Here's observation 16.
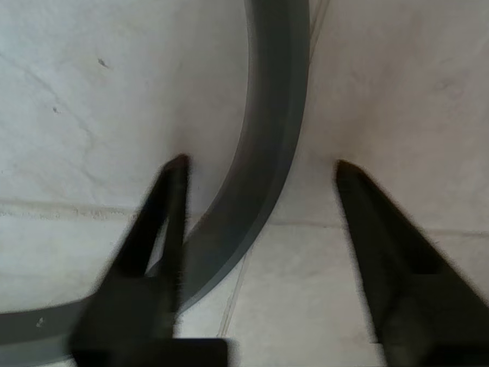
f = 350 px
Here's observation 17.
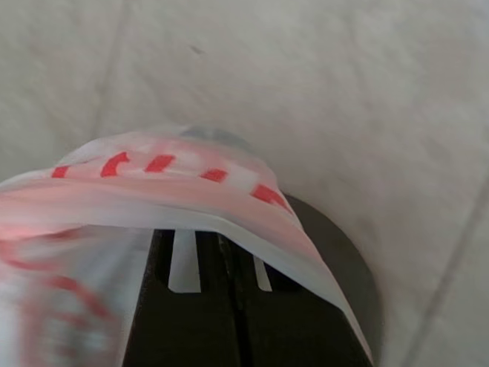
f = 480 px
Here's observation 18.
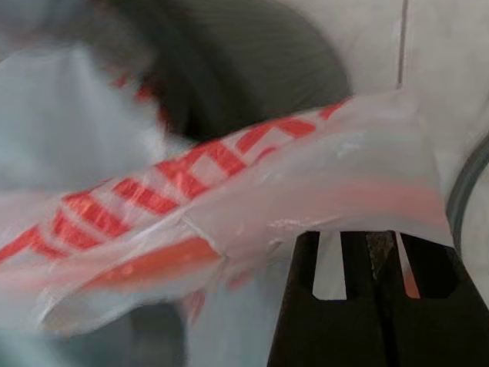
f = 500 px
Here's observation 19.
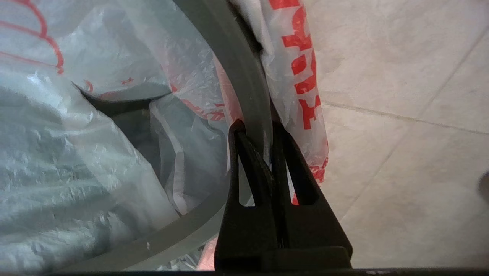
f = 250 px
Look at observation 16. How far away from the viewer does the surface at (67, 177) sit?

It's 12.7 centimetres away.

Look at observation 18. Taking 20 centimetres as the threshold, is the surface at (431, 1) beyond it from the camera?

yes

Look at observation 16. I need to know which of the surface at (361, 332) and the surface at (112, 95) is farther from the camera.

I think the surface at (361, 332).

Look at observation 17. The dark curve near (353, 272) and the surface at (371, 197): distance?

Looks like 5.8 centimetres.

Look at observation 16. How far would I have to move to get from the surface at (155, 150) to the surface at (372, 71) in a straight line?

About 7.8 centimetres apart.

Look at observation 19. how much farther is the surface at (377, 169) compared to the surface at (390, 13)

The surface at (377, 169) is 18.0 centimetres farther back.

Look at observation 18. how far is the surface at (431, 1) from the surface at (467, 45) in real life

Estimated: 4.6 centimetres.

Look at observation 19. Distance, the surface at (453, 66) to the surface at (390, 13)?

roughly 13.7 centimetres

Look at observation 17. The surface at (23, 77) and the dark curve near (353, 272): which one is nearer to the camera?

The dark curve near (353, 272) is in front.

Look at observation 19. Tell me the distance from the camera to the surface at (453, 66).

Its depth is about 35.8 centimetres.

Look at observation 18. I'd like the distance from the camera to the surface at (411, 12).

The surface at (411, 12) sits about 38.4 centimetres away.

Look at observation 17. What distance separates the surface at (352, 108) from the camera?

Close to 35.4 centimetres.

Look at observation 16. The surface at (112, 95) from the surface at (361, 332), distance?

That's roughly 20.0 centimetres.

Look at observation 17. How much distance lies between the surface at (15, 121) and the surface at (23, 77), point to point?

That's roughly 4.4 centimetres.

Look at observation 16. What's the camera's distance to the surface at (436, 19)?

Approximately 10.7 centimetres.

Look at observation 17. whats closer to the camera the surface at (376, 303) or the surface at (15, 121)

The surface at (376, 303) sits closer.

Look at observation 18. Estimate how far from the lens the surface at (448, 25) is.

37.7 centimetres, roughly.

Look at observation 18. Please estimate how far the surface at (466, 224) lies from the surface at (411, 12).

Roughly 18.6 centimetres in a straight line.

